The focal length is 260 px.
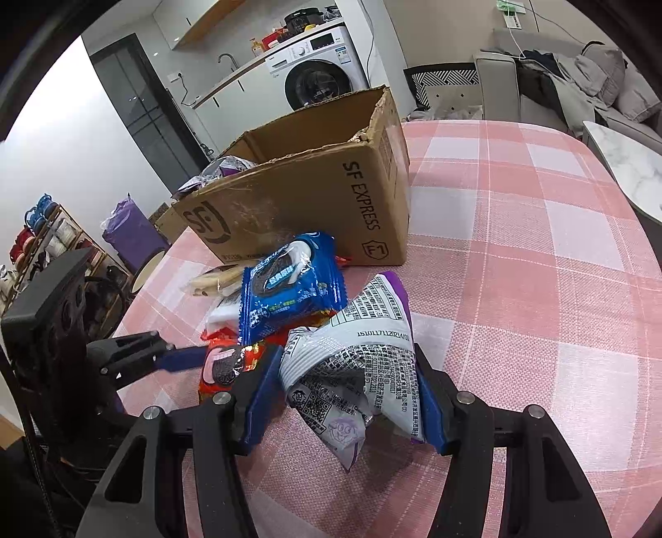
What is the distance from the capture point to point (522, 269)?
6.64 inches

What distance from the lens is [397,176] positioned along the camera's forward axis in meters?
0.195

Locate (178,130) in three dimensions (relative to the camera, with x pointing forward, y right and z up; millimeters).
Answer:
(1978, -1811, 1717)

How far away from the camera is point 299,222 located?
196mm

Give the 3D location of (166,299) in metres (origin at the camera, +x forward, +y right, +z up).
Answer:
(0.321, -0.267, -0.021)

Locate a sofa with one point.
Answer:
(498, 88)

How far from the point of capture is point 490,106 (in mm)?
910

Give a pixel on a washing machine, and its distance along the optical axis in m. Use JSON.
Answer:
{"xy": [323, 79], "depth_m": 1.391}

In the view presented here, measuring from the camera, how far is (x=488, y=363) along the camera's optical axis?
0.458 feet

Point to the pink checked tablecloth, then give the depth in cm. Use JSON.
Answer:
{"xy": [517, 269], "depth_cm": 17.1}

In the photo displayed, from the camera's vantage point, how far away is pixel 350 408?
0.100 meters

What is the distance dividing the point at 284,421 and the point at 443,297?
0.148m

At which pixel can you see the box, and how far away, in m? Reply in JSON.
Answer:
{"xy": [315, 199], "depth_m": 0.171}

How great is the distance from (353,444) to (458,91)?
90.62 inches

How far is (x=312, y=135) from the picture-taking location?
0.950 feet

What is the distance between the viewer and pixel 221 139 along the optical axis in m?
2.237

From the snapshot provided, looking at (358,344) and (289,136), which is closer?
(358,344)

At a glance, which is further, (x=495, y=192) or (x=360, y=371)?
(x=495, y=192)

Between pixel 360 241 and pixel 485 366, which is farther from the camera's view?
pixel 360 241

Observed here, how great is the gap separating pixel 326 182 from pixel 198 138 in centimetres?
303.9

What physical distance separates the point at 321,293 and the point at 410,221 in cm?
13.8
